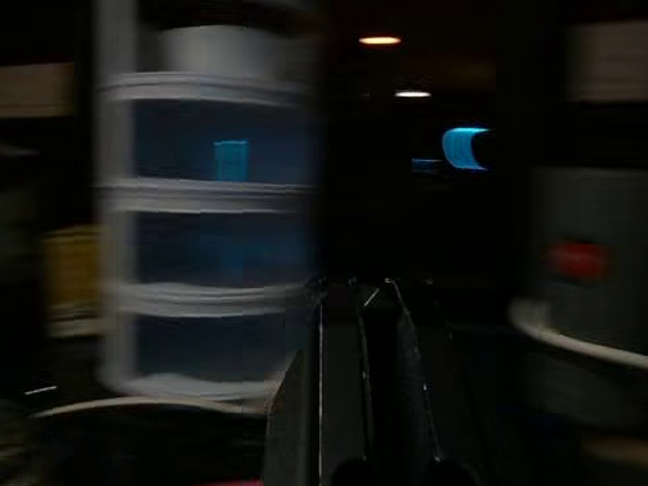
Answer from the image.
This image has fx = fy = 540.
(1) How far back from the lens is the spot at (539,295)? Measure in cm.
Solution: Depth: 50.8 cm.
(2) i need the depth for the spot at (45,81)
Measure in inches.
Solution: Roughly 31.7 in from the viewpoint.
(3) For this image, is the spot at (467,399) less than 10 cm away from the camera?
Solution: yes
